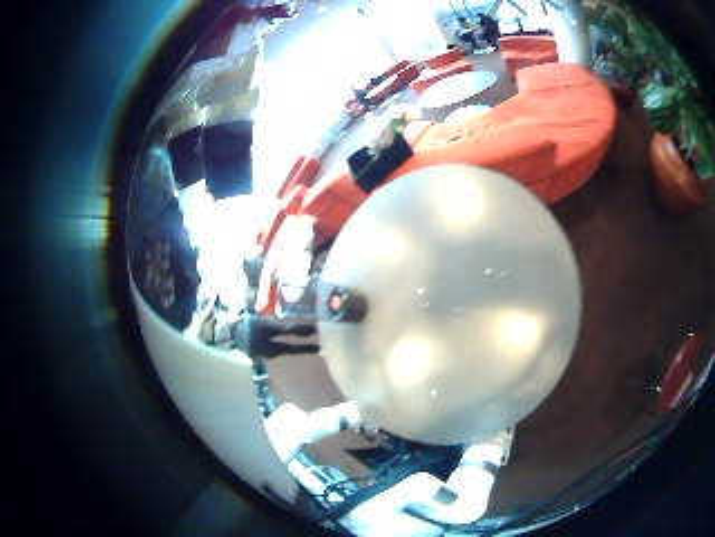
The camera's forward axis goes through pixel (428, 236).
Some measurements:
<question>does the point at [345, 240] sit closer to the lens than the point at [338, 117] does
a. Yes
b. No</question>
<answer>a</answer>
<question>What's the camera-distance offset of the point at [313, 101] beyond the point at [530, 285]?
a. 307 centimeters
b. 611 centimeters</question>
<answer>a</answer>
<question>From this vantage point, how far off is the point at [459, 352]?
a. 17 centimeters
b. 34 centimeters</question>
<answer>b</answer>
<question>What's the camera's distance to the point at [575, 209]?
a. 96 centimeters
b. 141 centimeters</question>
<answer>a</answer>
<question>How far apart, point to point, are the point at [575, 209] and the point at [403, 180]?
a. 174 centimeters
b. 121 centimeters</question>
<answer>b</answer>
